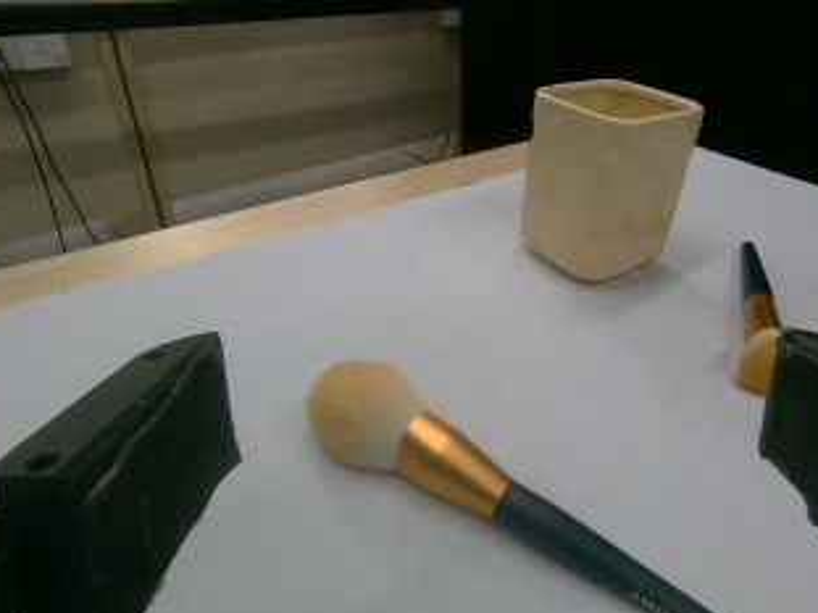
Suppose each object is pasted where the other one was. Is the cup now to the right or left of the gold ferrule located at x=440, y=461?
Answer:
Left.
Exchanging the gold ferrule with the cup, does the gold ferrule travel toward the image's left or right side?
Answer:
Right.
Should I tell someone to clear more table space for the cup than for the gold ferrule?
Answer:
Yes.
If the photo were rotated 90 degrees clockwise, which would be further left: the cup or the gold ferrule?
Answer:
The gold ferrule.
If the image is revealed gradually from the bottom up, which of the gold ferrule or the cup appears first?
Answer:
The gold ferrule.
